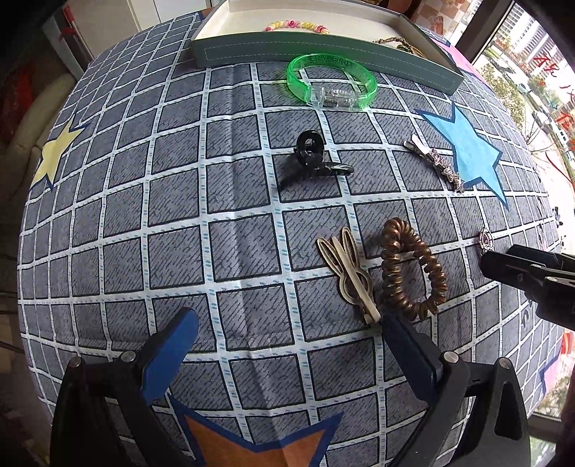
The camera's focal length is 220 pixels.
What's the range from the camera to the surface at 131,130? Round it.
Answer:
Close to 14 centimetres.
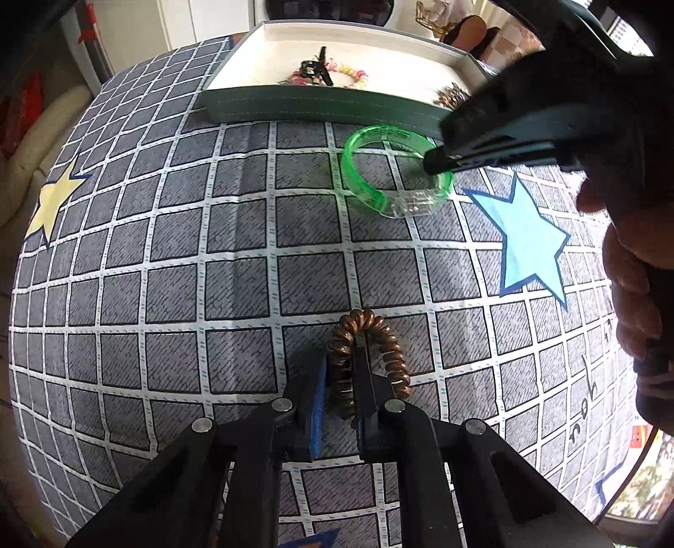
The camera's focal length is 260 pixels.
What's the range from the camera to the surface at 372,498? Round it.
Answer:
Close to 11 centimetres.
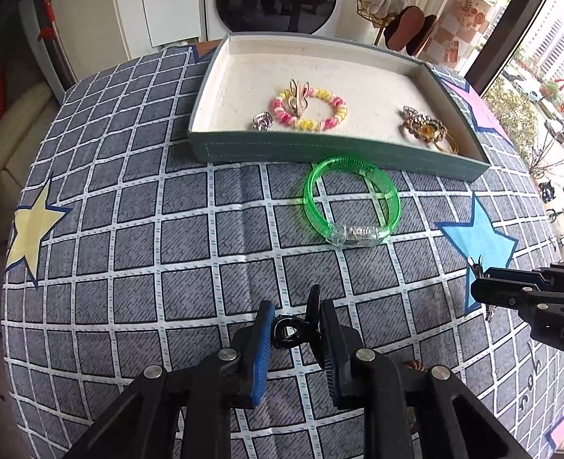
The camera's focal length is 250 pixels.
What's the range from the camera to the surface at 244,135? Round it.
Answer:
Close to 17 centimetres.
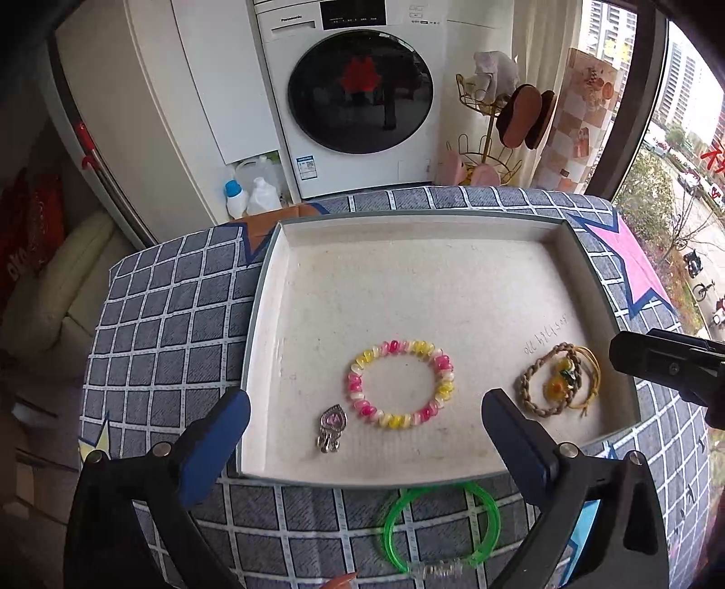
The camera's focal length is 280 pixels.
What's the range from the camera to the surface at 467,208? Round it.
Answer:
Close to 28 centimetres.
